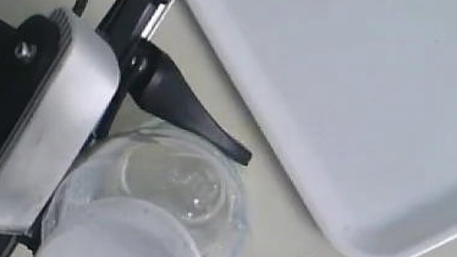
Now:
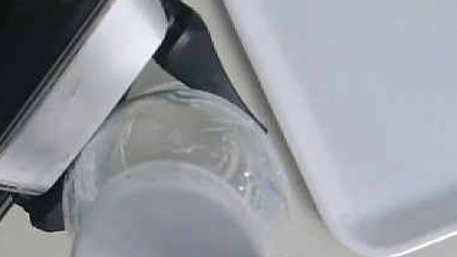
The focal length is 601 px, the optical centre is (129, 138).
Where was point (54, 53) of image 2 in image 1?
[18, 109]
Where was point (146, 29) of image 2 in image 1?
[99, 80]
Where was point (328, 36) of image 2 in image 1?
[310, 57]
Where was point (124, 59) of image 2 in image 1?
[81, 108]
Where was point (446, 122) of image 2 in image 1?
[434, 130]
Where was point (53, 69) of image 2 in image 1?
[18, 123]
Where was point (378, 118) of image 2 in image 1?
[366, 131]
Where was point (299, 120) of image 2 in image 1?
[291, 140]
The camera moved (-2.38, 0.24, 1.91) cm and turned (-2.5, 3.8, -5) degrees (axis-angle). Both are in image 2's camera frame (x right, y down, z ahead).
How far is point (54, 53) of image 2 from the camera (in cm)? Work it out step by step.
Match in image 1: (18, 109)
Lens distortion: small
Without the rotation = (18, 109) rotated by (2.5, -3.8, 5) degrees = (-20, 71)
Disparity in x = -20 − 54 = -74 px
Pixels from centre = -20 − 129 = -149 px
Depth = (focal length × move right − pixels from centre × move ahead) / disparity = (601 × (-2.38) − (-149) × 1.91) / (-74) = (-1430.38 − (-284.59)) / (-74) = -1145.79 / (-74) = 15.5 cm
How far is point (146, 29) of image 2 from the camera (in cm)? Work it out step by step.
Match in image 1: (99, 80)
Lens distortion: small
Without the rotation = (99, 80) rotated by (2.5, -3.8, 5) degrees = (65, 49)
Disparity in x = 65 − 146 = -81 px
Pixels from centre = 65 − 129 = -64 px
Depth = (focal length × move right − pixels from centre × move ahead) / disparity = (601 × (-2.38) − (-64) × 1.91) / (-81) = (-1430.38 − (-122.24)) / (-81) = -1308.14 / (-81) = 16.1 cm
